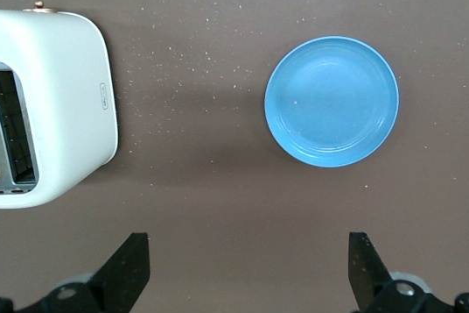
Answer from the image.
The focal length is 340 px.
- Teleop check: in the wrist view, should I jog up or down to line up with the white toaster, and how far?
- up by 5.5 centimetres
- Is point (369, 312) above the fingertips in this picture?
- no
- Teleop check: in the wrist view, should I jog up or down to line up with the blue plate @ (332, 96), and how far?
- up by 5.3 centimetres
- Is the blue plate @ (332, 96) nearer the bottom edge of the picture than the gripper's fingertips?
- no
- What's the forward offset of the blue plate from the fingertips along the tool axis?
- 35.8 centimetres
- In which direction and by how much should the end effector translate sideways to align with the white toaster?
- left by 23.0 centimetres
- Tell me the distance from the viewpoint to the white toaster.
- 36.7 centimetres
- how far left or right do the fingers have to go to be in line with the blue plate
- right by 10.2 centimetres
